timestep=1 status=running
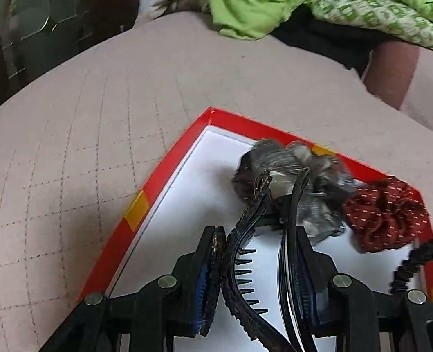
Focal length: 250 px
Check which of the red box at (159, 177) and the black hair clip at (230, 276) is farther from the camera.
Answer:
the red box
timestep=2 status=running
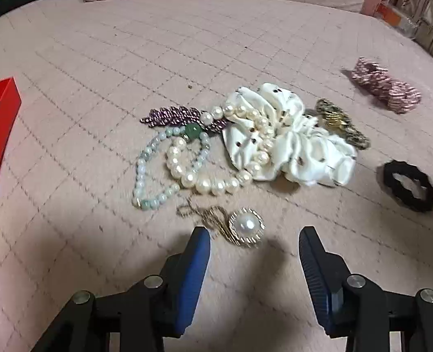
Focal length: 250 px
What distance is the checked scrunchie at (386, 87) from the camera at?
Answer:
about 22.3 cm
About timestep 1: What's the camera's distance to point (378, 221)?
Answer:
about 18.2 cm
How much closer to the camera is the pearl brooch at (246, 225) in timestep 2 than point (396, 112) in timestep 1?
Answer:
30.5 cm
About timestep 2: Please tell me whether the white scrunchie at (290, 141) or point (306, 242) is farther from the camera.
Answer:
the white scrunchie at (290, 141)
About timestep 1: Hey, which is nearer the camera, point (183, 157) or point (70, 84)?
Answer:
point (183, 157)
